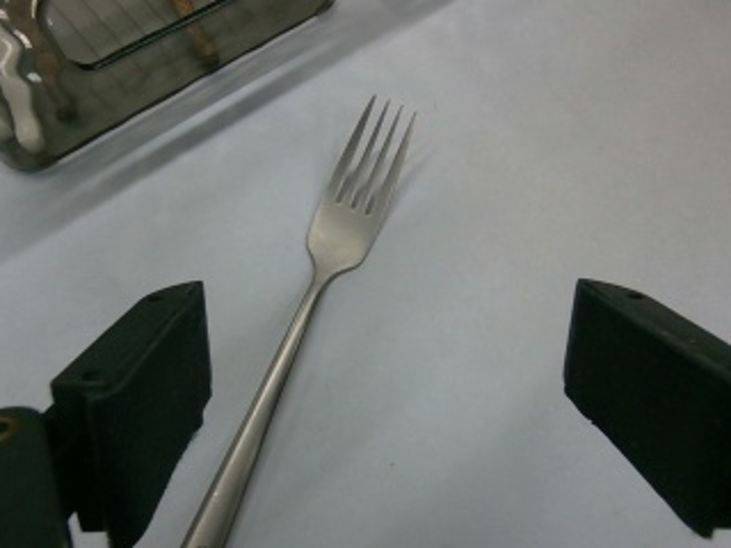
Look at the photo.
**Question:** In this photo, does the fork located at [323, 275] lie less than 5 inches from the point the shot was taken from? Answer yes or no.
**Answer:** No.

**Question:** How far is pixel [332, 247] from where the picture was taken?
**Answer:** Roughly 179 millimeters.

